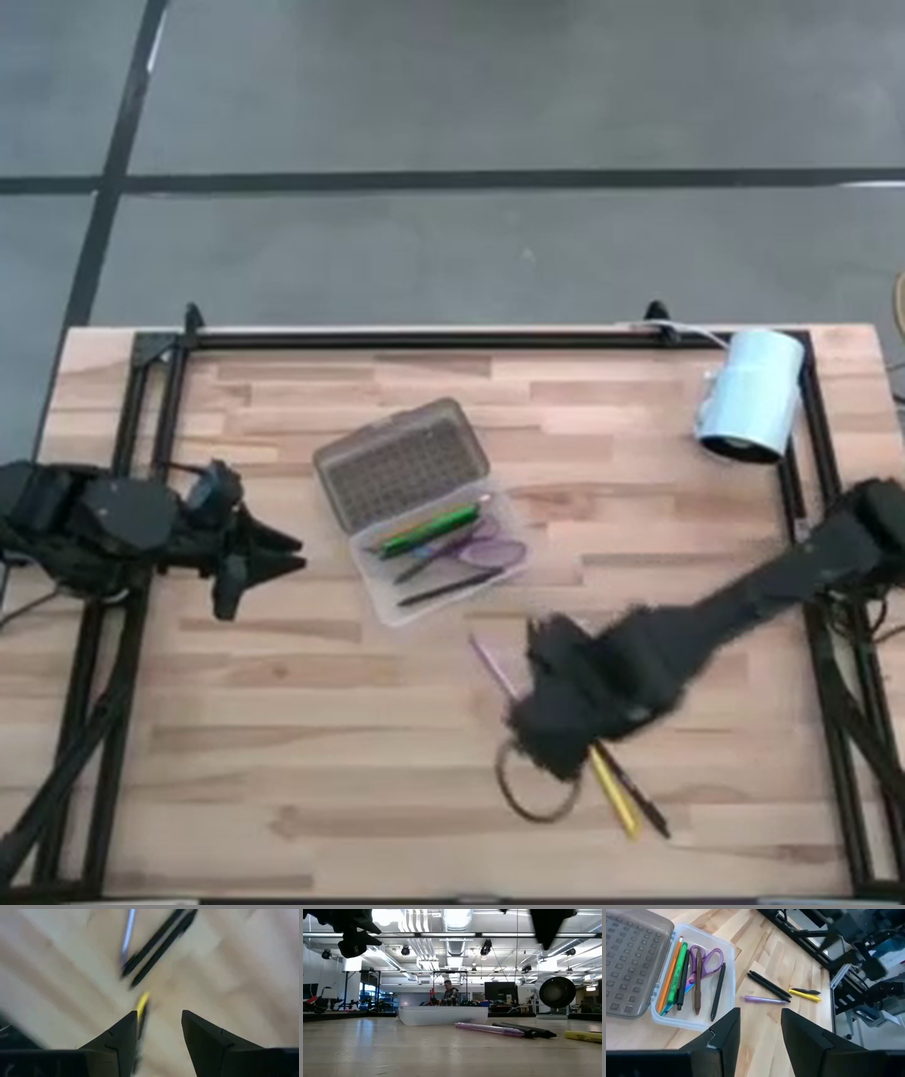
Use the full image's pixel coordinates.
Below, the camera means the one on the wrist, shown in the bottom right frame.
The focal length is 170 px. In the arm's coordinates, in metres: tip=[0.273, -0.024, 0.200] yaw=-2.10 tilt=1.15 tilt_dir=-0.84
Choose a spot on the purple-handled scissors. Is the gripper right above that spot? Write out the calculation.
Purple-handled scissors: at (706, 958)
Where the gripper would land: (673, 1076)
Gap right in the image ≈ 0.000 m
Gap up in the image ≈ 0.229 m
Image right, in the arm's axes = (cos(yaw), sin(yaw)) = (cos(-2.10), sin(-2.10)) = (-0.505, -0.863)
Image up, in the arm's axes = (-sin(yaw), cos(yaw)) = (0.863, -0.505)
Move = gap right × image right + gap up × image up = 0.000 × (-0.505, -0.863) + 0.229 × (0.863, -0.505) = (0.198, -0.116) m
New position = tip + move = (0.273, -0.024) + (0.198, -0.116) = (0.471, -0.140) m
Distance to move = √(0.198² + (-0.116)²) = 0.229 m
Lined up (within 0.02 m)? 0.229 ≥ 0.02, so no
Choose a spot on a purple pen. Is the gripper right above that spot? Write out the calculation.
Purple pen: at (765, 999)
Where the gripper would land: (673, 1076)
Gap right in the image ≈ 0.171 m
Gap up in the image ≈ 0.191 m
Image right, in the arm's axes = (cos(yaw), sin(yaw)) = (cos(-2.10), sin(-2.10)) = (-0.505, -0.863)
Image up, in the arm's axes = (-sin(yaw), cos(yaw)) = (0.863, -0.505)
Move = gap right × image right + gap up × image up = 0.171 × (-0.505, -0.863) + 0.191 × (0.863, -0.505) = (0.078, -0.244) m
New position = tip + move = (0.273, -0.024) + (0.078, -0.244) = (0.351, -0.268) m
Distance to move = √(0.078² + (-0.244)²) = 0.256 m
Lined up (within 0.02 m)? 0.256 ≥ 0.02, so no
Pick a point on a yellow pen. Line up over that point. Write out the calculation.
Yellow pen: at (808, 996)
Where the gripper would land: (673, 1076)
Gap right in the image ≈ 0.331 m
Gap up in the image ≈ 0.253 m
Image right, in the arm's axes = (cos(yaw), sin(yaw)) = (cos(-2.10), sin(-2.10)) = (-0.505, -0.863)
Image up, in the arm's axes = (-sin(yaw), cos(yaw)) = (0.863, -0.505)
Move = gap right × image right + gap up × image up = 0.331 × (-0.505, -0.863) + 0.253 × (0.863, -0.505) = (0.051, -0.413) m
New position = tip + move = (0.273, -0.024) + (0.051, -0.413) = (0.324, -0.437) m
Distance to move = √(0.051² + (-0.413)²) = 0.416 m
Lined up to begin with (within 0.02 m)? 0.416 ≥ 0.02, so no
